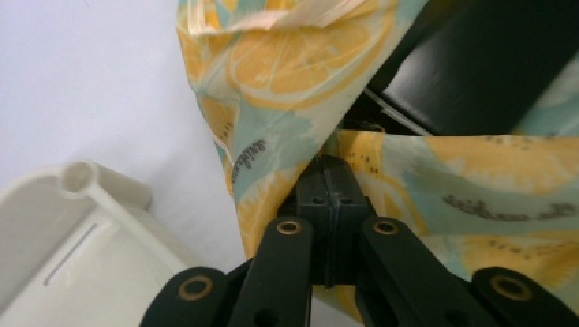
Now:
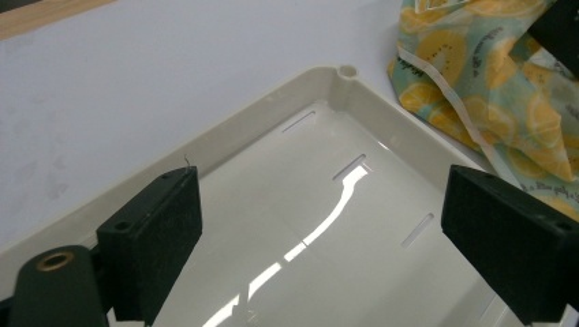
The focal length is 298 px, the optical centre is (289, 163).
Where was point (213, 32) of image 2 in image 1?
out of view
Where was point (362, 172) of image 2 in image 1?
out of view
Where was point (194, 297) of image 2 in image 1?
out of view
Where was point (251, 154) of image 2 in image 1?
out of view
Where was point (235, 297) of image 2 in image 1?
out of view
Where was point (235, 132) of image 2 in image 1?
out of view
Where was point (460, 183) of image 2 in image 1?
on the gripper
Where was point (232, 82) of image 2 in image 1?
out of view
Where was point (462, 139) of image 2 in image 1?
hidden
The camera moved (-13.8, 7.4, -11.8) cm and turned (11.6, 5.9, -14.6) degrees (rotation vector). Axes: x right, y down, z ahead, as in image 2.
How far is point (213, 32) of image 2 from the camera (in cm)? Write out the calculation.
In image 1: out of view, so can't triangulate
Depth by eye ~ 29.4 cm
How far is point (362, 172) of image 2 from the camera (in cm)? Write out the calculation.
In image 1: out of view, so can't triangulate
Depth by eye ~ 21.9 cm
